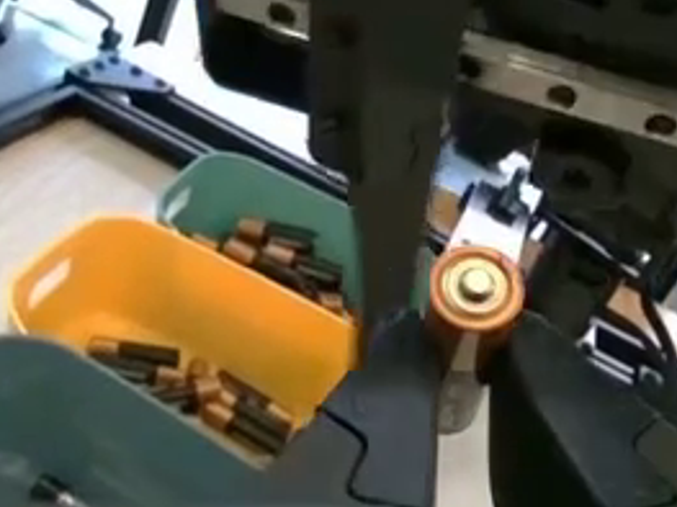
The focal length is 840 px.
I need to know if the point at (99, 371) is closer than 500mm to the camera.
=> yes
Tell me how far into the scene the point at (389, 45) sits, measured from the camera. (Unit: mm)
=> 153mm
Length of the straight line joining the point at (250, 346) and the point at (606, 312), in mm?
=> 275mm
